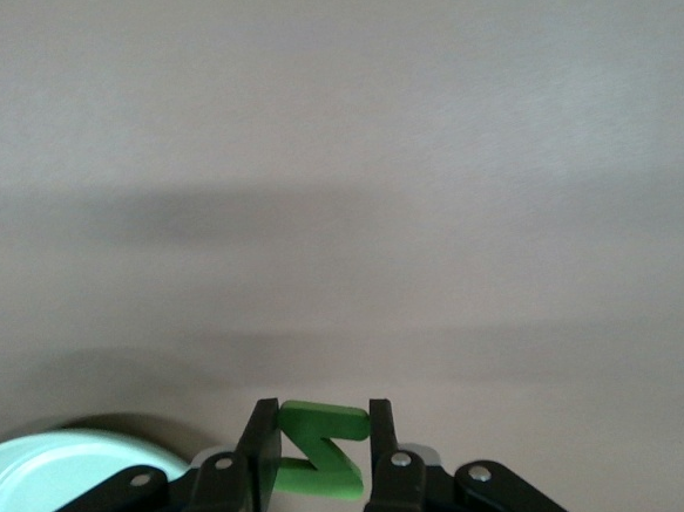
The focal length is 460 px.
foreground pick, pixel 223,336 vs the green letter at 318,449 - The green letter at 318,449.
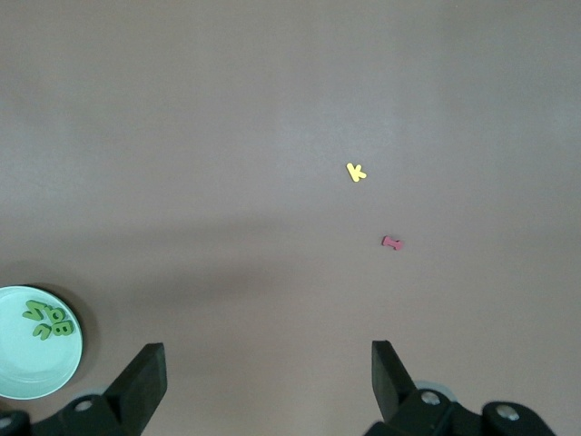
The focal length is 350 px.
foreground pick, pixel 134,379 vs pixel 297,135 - Pixel 134,379.
